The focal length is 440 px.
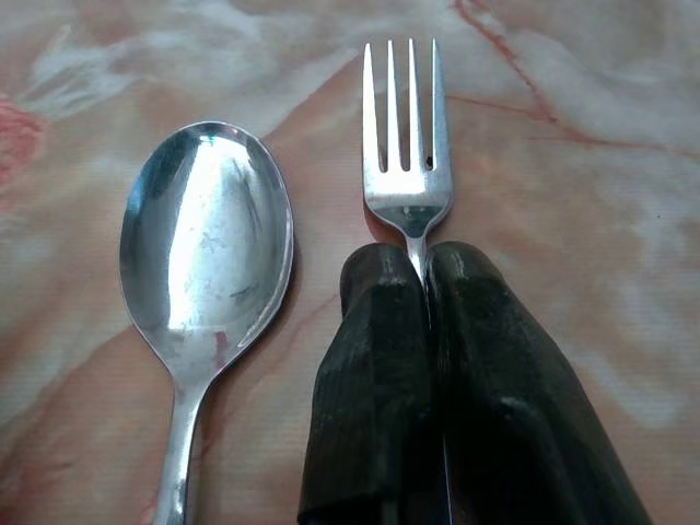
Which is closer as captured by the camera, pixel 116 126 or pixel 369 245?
pixel 369 245

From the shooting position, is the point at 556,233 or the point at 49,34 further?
the point at 49,34

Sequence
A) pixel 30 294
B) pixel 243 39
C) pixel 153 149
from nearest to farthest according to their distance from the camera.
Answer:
pixel 30 294 → pixel 153 149 → pixel 243 39

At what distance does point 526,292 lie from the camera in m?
0.106

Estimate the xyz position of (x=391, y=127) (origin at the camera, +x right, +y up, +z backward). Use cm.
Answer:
(1.2, 3.8, -12.8)

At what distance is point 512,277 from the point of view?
0.352ft

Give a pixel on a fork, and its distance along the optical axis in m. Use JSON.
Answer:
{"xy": [407, 190], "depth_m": 0.116}

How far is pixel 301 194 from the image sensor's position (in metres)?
0.119

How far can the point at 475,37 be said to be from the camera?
0.148 metres

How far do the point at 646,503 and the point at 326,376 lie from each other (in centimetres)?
6.9

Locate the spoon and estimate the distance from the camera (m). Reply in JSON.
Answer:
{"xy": [209, 242], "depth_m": 0.097}

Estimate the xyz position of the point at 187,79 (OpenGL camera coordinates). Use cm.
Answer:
(-5.3, 5.8, -14.0)

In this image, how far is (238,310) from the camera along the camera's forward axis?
0.093 metres

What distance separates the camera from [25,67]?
143 mm

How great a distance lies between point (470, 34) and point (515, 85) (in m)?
0.027

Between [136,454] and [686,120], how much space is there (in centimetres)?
17.5

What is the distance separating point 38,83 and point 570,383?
0.171 metres

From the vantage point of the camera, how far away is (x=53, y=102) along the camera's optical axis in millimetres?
135

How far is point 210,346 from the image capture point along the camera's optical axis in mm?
91
